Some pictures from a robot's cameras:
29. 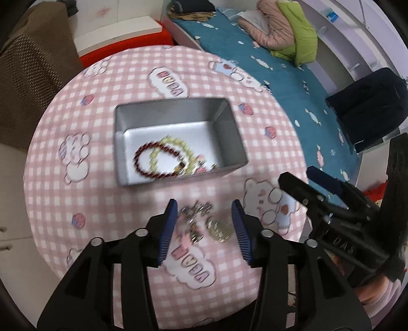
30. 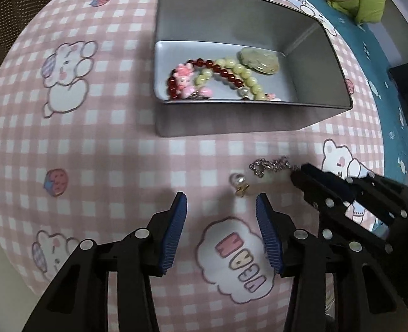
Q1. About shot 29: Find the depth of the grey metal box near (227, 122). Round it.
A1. 8 inches

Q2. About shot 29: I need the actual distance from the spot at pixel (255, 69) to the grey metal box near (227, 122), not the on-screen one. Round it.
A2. 32 inches

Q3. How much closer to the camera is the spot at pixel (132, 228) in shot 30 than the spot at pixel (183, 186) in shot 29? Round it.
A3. 3 inches

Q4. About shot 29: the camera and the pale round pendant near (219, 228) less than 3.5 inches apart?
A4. nope

